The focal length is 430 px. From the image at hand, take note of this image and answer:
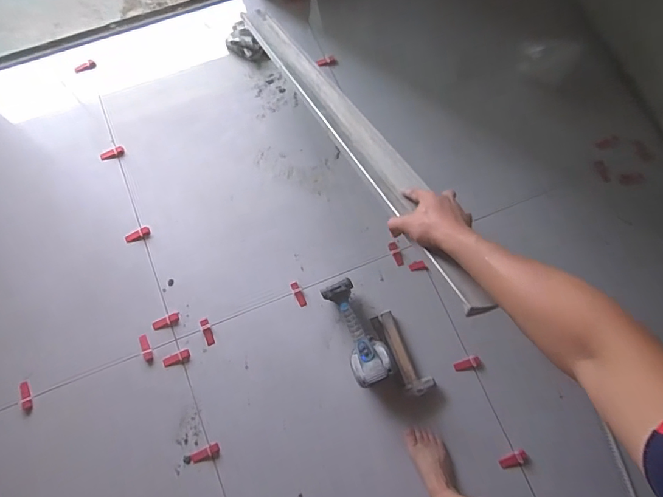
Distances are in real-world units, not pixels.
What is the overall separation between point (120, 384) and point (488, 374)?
3.377ft

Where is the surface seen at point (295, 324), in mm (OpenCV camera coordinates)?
(-104, 222, 1270)

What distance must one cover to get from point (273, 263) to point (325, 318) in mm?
227

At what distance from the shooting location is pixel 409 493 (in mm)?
1147

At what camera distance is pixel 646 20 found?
1470 millimetres

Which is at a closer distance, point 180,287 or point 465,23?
point 180,287

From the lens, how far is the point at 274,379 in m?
1.232

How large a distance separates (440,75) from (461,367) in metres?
1.260

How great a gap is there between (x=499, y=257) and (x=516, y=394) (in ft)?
2.737

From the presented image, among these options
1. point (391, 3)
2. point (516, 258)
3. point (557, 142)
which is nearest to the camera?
point (516, 258)

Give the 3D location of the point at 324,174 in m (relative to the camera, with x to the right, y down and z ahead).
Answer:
(-0.022, -0.239, 1.391)

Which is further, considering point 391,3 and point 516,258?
point 391,3

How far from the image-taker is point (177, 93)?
1.448 metres

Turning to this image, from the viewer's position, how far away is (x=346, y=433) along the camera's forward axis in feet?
3.957

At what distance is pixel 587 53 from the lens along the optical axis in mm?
1702

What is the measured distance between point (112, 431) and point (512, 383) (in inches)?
43.05

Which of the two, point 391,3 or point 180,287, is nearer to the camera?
point 180,287

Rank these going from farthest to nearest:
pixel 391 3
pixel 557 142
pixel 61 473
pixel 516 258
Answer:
1. pixel 391 3
2. pixel 557 142
3. pixel 61 473
4. pixel 516 258

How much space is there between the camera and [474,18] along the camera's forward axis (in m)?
1.729

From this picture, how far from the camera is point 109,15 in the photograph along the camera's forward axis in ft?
5.411

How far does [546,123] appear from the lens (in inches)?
63.28

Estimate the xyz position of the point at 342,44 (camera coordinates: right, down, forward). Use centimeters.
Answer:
(5.1, -91.9, 195.3)

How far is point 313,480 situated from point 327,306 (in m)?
0.468
